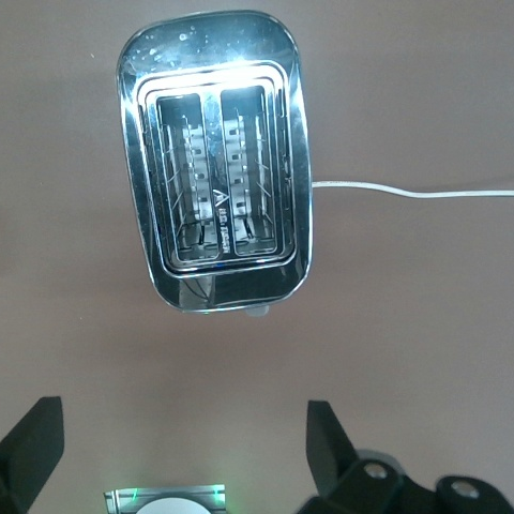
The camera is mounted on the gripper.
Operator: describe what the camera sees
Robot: A shiny metal two-slot toaster seen from above on a plain brownish surface, with a white cord running right and dark gripper fingers at the bottom.
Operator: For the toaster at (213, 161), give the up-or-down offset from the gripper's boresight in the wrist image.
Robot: 119mm up
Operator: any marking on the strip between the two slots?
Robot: Yes, there's a white arrow-like symbol with small lettering next to it.
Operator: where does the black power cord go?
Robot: the cord is white, runs off to the right
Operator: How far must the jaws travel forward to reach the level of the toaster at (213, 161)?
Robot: 201mm
